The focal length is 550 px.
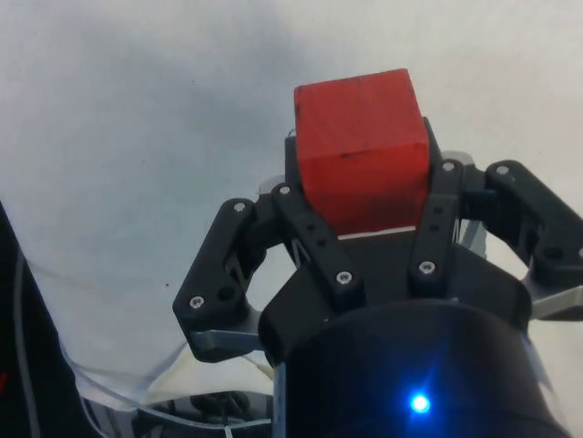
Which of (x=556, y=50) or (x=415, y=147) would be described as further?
(x=556, y=50)

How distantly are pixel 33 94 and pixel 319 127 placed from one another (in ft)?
0.91

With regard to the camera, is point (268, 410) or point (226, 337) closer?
point (226, 337)

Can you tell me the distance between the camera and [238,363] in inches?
23.04

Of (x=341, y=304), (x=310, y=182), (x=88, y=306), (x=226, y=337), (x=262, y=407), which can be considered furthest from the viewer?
(x=262, y=407)

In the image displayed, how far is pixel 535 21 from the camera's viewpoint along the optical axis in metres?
0.33

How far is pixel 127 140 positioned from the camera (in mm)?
403

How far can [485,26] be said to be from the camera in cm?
33.4

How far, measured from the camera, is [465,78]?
14.09 inches

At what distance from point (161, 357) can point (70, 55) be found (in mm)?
354

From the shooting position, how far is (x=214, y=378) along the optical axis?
60.6 cm

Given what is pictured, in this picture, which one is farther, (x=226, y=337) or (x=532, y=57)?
(x=532, y=57)

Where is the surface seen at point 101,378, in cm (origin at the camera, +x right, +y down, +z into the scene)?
(-21.8, 16.9, 63.4)

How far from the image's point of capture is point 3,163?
1.389ft

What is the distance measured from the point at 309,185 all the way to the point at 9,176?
34.1cm

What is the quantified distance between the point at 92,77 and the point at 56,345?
371 mm

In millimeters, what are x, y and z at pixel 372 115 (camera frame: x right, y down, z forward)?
(25, -37, 179)

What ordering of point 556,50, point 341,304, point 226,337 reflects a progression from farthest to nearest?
1. point 556,50
2. point 226,337
3. point 341,304

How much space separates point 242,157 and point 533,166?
0.21 m

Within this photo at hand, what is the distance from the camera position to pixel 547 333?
54.6 centimetres

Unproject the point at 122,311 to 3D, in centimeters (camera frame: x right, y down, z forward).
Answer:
(-16.9, 8.2, 55.2)

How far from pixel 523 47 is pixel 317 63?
0.414 ft

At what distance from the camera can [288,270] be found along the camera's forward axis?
498 mm
